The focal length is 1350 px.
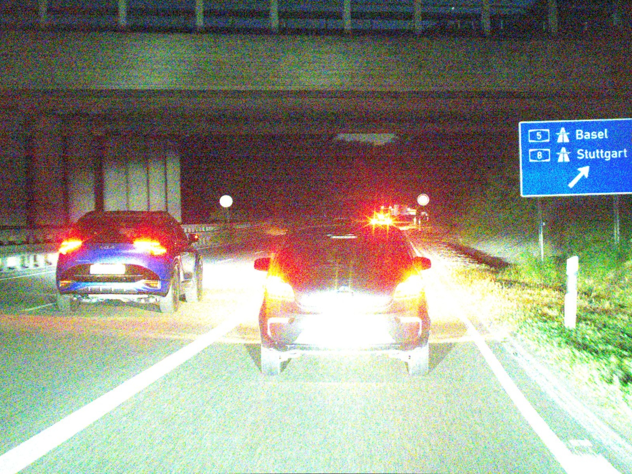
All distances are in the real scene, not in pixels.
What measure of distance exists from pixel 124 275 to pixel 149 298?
695mm

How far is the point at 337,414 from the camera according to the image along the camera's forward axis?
10363 mm

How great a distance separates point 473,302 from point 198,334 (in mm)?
7550

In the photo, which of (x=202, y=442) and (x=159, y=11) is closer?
(x=202, y=442)

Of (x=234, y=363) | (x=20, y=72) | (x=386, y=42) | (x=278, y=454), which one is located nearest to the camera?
(x=278, y=454)

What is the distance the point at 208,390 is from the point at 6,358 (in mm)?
3443

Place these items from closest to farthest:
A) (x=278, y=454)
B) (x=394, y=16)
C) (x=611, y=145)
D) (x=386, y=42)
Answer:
(x=278, y=454)
(x=611, y=145)
(x=386, y=42)
(x=394, y=16)

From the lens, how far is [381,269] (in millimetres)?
11909

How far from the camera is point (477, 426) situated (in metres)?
9.95

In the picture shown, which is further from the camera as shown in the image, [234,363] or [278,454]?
[234,363]

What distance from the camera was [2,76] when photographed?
110 ft

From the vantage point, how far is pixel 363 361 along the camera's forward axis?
11.8 meters

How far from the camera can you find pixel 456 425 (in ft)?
32.8

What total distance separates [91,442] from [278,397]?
2.70 m

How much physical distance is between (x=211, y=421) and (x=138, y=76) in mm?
25161

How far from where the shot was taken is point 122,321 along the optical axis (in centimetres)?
1954

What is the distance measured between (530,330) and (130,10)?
2101 centimetres

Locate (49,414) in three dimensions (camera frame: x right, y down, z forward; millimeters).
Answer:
(-2008, 1329, 10231)

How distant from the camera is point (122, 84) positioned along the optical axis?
114ft

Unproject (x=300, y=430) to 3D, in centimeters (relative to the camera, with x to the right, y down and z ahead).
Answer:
(-11, 137, 966)

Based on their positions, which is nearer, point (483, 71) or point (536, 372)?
point (536, 372)

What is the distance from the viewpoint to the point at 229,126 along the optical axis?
57.9 m

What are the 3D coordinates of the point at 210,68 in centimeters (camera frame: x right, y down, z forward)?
(-270, -429, 3473)
